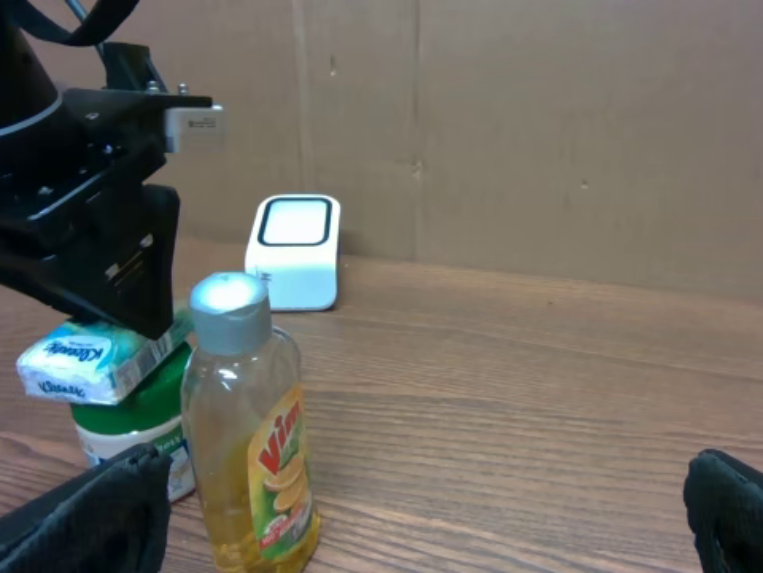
### Compute the distance along the gripper's forward axis from the finger tips to the short white container near [129, 422].
About 14.2 centimetres.

### Lateral shift needed to align the end effector with the short white container near [129, 422]?
Left by 16.5 centimetres.

